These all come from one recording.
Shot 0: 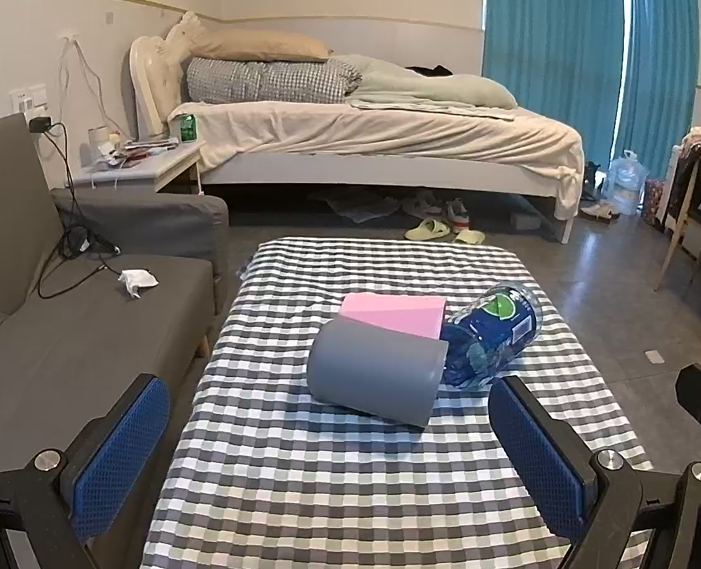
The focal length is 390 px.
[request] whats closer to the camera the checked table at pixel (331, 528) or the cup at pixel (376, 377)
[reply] The checked table.
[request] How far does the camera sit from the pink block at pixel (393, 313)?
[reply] 13.6 in.
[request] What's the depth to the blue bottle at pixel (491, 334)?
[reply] 12.2 in.
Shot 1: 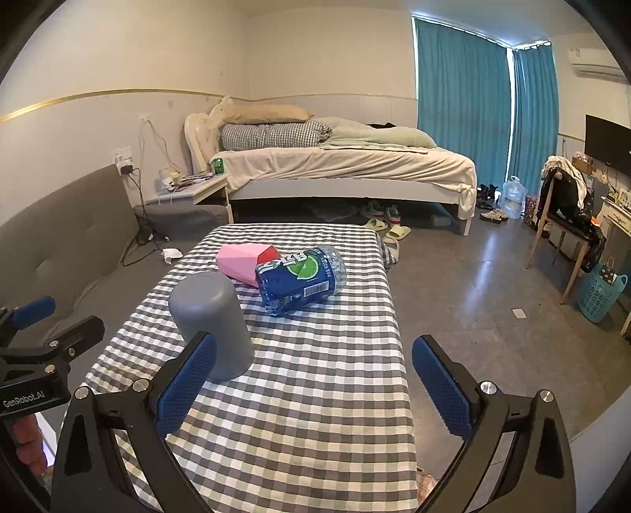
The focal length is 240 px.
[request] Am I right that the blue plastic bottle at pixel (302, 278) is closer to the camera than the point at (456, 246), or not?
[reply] Yes.
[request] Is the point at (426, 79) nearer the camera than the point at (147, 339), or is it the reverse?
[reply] The point at (147, 339).
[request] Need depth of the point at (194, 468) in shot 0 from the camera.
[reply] 9.8 in.
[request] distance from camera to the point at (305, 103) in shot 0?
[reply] 62.6 in.
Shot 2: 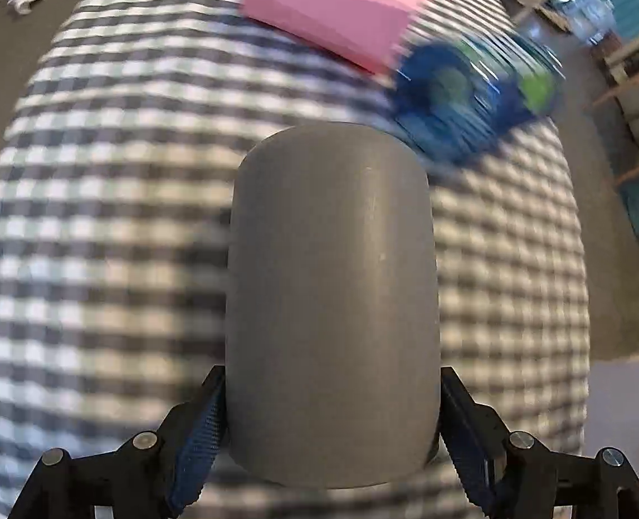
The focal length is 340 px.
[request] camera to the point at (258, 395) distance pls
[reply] 3.4 in.
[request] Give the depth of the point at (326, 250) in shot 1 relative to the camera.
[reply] 12.8 in.
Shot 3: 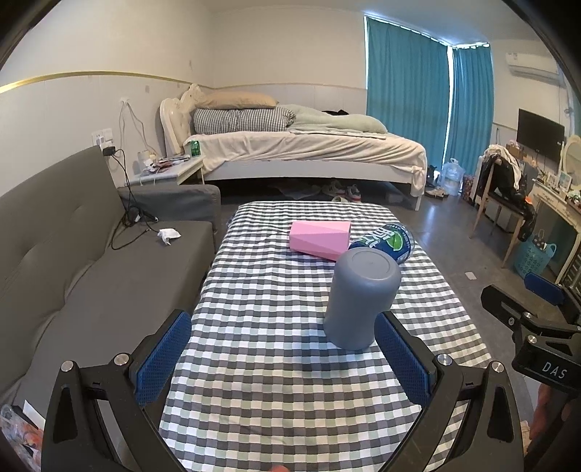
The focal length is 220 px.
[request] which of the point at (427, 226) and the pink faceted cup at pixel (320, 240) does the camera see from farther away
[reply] The point at (427, 226).
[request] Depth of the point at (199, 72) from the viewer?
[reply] 73.7 in.
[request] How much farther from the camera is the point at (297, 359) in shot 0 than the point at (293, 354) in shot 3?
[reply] 5.2 in.
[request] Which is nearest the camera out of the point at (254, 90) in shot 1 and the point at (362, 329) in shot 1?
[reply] The point at (362, 329) in shot 1.
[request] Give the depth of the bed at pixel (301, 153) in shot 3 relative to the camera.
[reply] 60.7 in.
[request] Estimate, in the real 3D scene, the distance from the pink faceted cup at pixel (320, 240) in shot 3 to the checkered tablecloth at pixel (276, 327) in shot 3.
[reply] 6.1 in.
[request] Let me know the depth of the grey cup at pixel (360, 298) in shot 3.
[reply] 7.5 in.
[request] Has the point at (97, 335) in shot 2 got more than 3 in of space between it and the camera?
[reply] Yes.
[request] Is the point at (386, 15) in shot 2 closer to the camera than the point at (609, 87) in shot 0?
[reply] Yes.
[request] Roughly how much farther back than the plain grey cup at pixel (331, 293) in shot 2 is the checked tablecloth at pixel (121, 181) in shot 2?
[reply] 1.9 in.
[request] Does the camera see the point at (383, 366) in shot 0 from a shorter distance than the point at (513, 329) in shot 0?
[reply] Yes.
